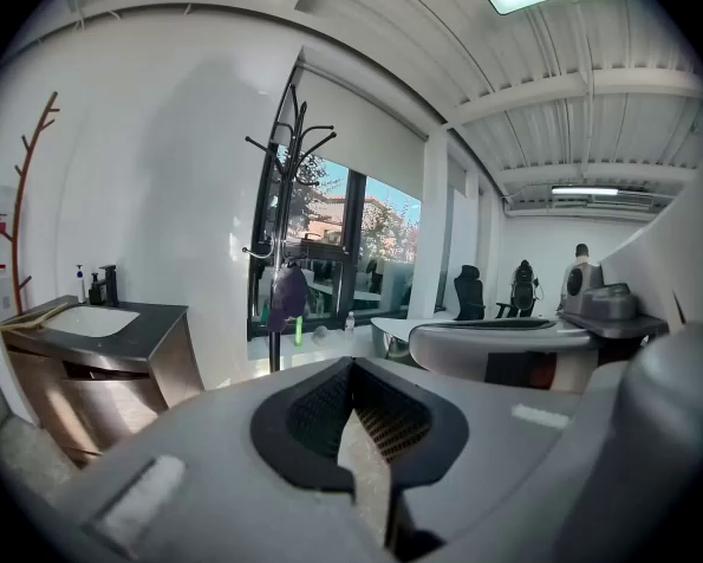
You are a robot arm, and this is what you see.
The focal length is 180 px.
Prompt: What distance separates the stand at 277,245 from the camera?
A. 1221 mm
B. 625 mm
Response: B. 625 mm

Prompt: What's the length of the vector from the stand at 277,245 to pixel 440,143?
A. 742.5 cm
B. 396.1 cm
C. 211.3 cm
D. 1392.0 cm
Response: C. 211.3 cm

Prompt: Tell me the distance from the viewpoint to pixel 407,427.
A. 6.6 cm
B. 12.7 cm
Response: A. 6.6 cm

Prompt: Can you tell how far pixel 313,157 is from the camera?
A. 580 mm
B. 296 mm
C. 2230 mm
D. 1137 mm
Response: D. 1137 mm

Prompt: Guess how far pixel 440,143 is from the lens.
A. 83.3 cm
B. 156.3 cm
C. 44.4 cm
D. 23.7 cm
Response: B. 156.3 cm

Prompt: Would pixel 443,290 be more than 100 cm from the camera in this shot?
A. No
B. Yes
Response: B. Yes

